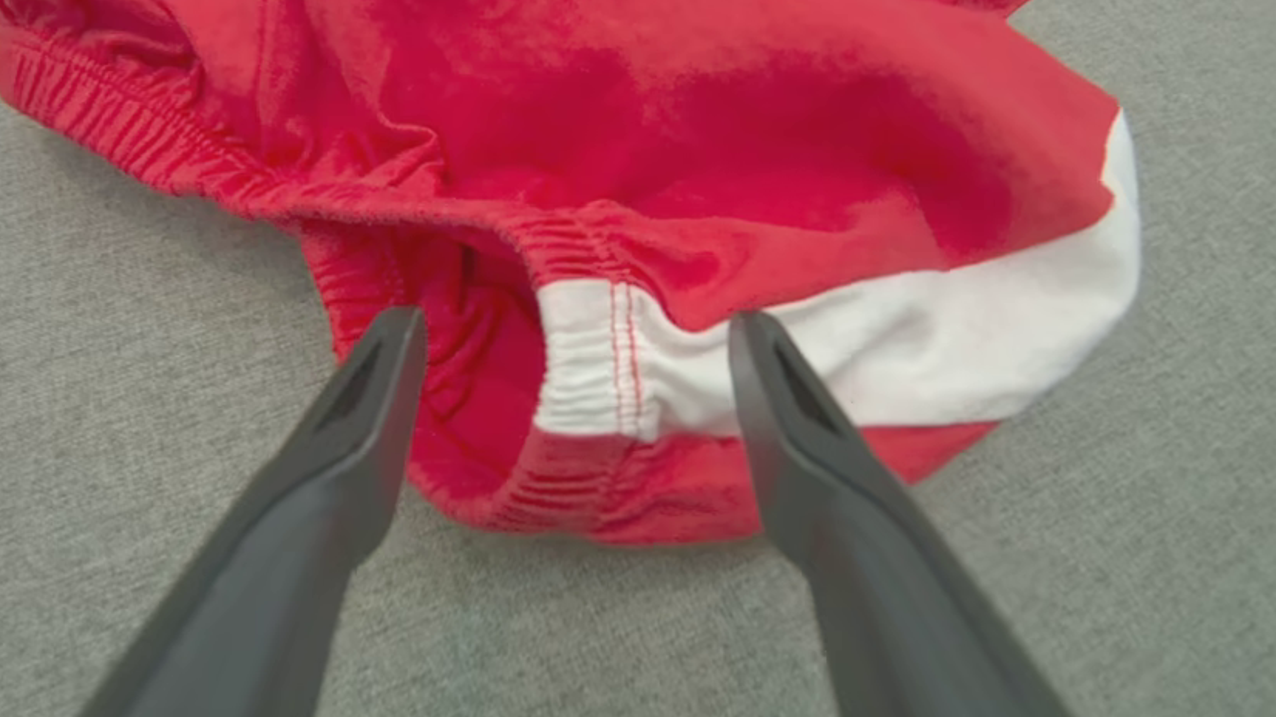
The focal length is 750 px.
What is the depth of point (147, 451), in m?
0.15
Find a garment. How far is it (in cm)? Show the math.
Position in the image: (620, 105)
Edges: (96, 151), (1135, 237)
Size in pixels = √((1135 - 96)² + (237 - 151)²) = 1043 px
Actual size ≈ 21.3 cm
Depth = focal length × actual size / size in pixels = 750 × 21.3 / 1043 = 15.3 cm
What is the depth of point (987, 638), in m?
0.06
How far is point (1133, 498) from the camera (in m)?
0.16
